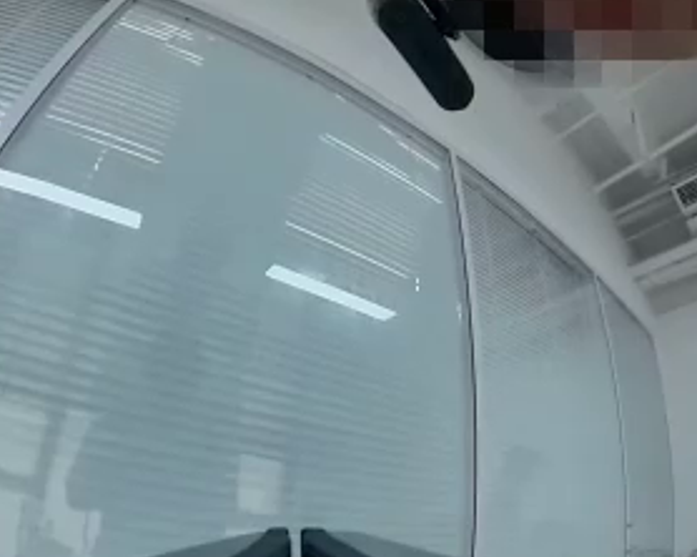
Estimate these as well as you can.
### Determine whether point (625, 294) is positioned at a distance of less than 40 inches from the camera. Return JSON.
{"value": false}

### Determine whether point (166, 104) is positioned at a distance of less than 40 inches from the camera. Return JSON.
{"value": true}

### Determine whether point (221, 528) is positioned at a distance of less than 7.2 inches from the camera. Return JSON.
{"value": false}

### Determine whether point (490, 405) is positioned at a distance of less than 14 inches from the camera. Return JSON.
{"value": false}

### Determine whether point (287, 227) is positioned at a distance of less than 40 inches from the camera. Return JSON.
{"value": true}

